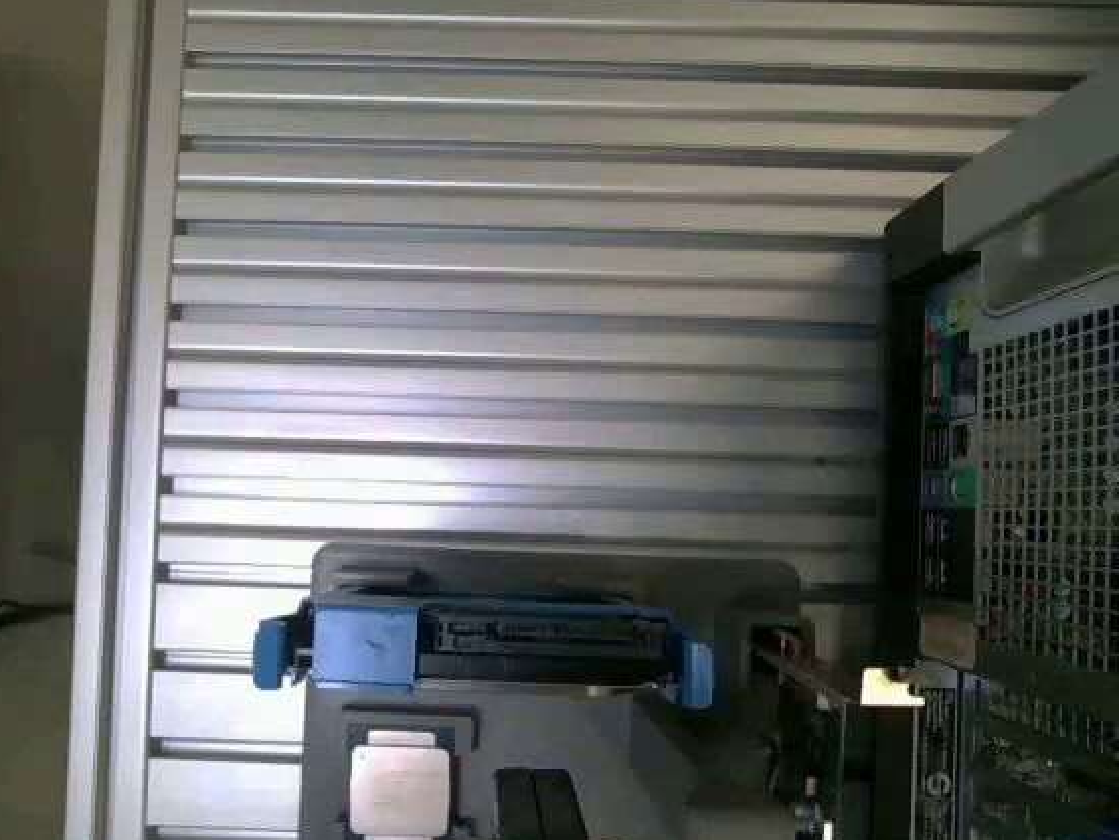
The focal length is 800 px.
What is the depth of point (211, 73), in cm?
37.3
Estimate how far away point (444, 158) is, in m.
0.366
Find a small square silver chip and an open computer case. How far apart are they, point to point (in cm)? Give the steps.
Small square silver chip: at (397, 782), depth ≈ 33.2 cm
Open computer case: at (1018, 500), depth ≈ 27.7 cm
Offset across the image ≈ 25.2 cm
Depth offset = 33.2 - 27.7 = 5.5 cm
Distance = √(offset across the image² + depth offset²) = √(25.2² + 5.5²) = 25.8 cm
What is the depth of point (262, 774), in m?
0.355
